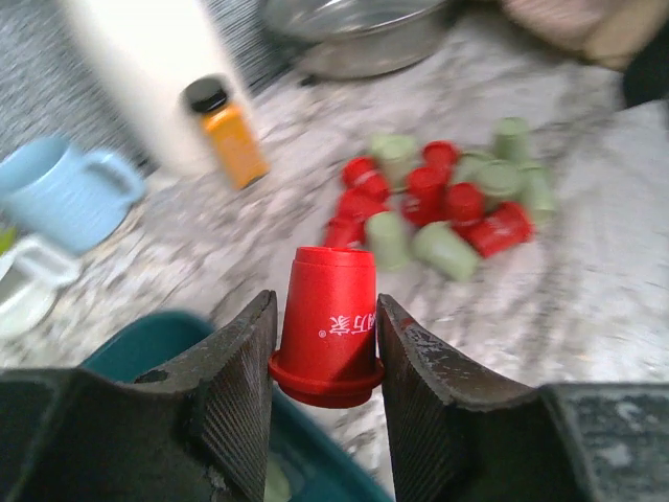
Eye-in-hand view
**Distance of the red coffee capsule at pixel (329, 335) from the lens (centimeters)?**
Looks like 11.3 cm.

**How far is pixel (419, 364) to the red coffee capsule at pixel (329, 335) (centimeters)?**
3.5 cm

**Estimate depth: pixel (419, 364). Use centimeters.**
Pixel (419, 364) sits about 8.3 cm away.

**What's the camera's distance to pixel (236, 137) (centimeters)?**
Approximately 39.3 cm.

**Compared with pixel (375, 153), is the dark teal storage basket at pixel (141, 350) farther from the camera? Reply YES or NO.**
NO

